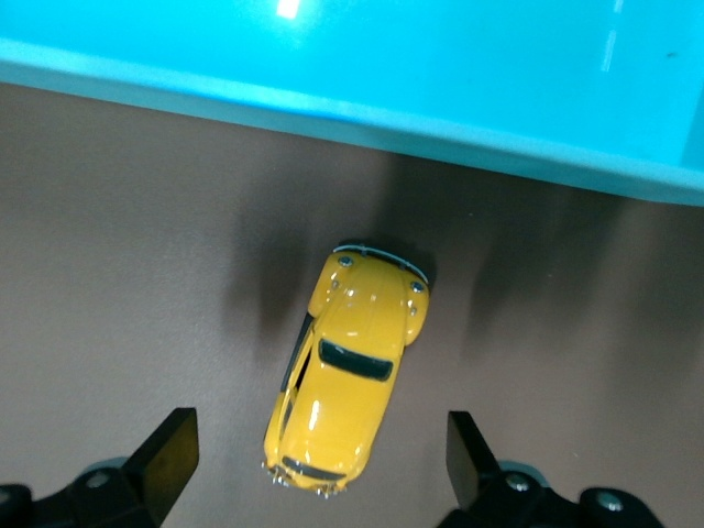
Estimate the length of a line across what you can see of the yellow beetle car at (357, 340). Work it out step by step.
Real size ~ 10.4 cm
Edges: (307, 488), (387, 252)
Apparent size = sqrt((387 - 307)**2 + (488 - 252)**2) = 249 px
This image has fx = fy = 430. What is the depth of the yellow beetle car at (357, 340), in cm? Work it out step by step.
Distance from the camera = focal length * real size / apparent size = 430 * 10.4 / 249 = 18.0 cm
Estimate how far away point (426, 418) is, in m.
0.205
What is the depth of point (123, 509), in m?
0.092
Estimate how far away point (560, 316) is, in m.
0.199
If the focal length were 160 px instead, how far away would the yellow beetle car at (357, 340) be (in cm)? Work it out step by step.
Distance from the camera = focal length * real size / apparent size = 160 * 10.4 / 249 = 6.7 cm
